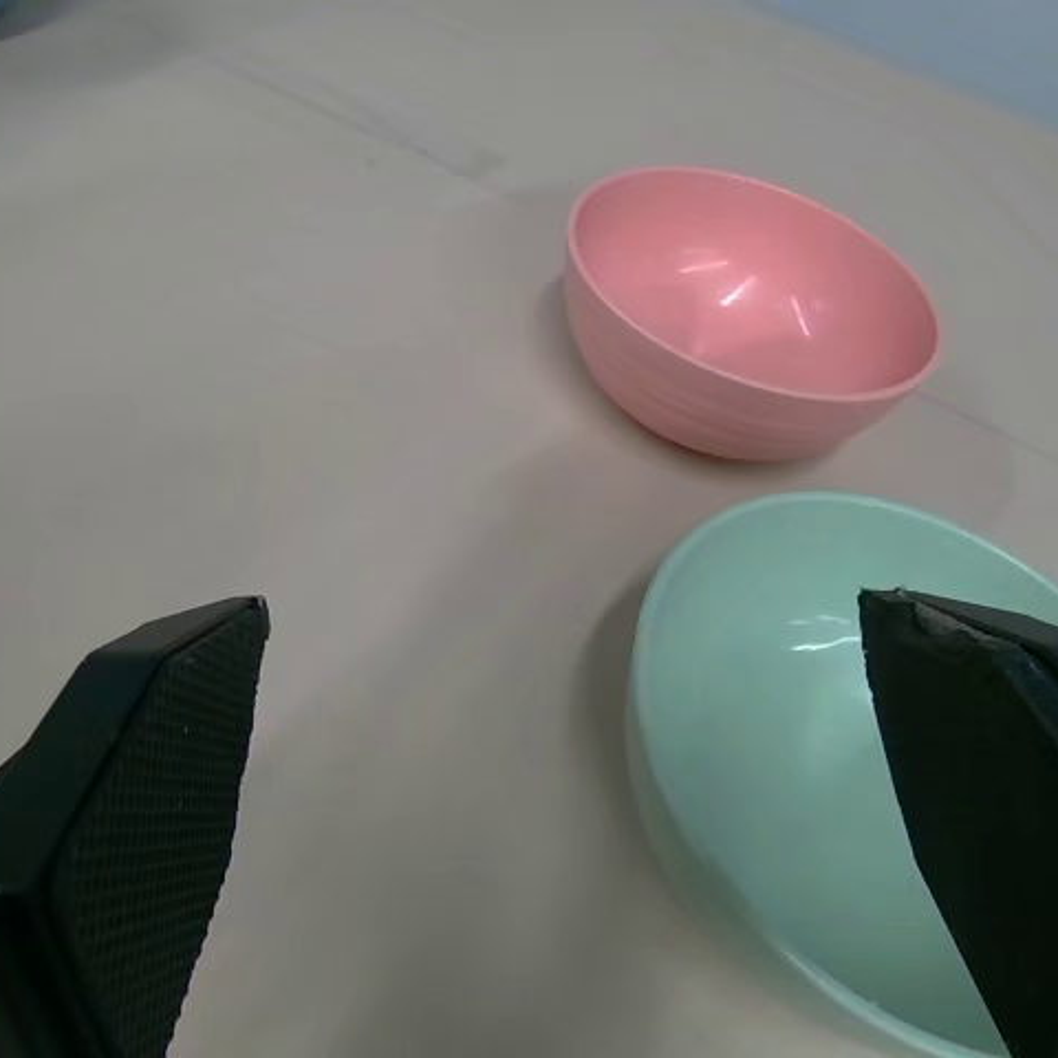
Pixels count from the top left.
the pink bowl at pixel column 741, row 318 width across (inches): 4.9
